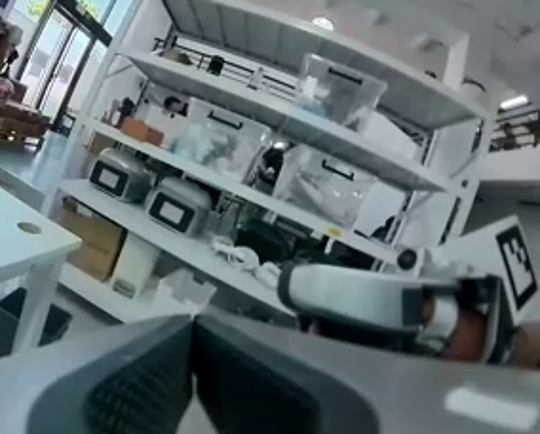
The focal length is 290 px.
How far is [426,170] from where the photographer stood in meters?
1.374

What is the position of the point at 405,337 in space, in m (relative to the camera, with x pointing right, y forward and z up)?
(0.086, 0.178, -0.075)

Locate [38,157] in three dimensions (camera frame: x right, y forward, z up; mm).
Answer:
(-2646, 2567, 646)

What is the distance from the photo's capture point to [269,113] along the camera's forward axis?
54.43 inches

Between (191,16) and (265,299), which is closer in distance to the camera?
(265,299)

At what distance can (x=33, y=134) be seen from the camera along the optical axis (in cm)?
282.9

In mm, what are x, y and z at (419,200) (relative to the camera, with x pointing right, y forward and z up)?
(977, 1887, 86)

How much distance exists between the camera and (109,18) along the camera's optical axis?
4.798 metres

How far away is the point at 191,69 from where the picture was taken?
120.0 cm

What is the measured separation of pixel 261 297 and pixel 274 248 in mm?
517

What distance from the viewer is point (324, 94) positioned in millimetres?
1334

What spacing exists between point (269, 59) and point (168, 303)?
163.5 cm

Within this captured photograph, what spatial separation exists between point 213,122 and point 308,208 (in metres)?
0.633

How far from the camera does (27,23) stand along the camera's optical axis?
293.7 cm

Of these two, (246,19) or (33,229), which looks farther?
(246,19)

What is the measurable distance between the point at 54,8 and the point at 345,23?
5978 millimetres

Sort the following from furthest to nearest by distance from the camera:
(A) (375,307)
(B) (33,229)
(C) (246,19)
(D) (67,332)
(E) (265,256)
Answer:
(E) (265,256), (C) (246,19), (D) (67,332), (B) (33,229), (A) (375,307)

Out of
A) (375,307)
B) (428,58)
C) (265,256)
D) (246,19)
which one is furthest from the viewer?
(428,58)

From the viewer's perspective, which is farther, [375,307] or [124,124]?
[124,124]

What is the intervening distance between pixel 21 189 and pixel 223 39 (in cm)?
198.0

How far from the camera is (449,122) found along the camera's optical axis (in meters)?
1.639

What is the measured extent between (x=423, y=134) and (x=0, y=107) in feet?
13.142

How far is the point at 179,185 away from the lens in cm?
145.2
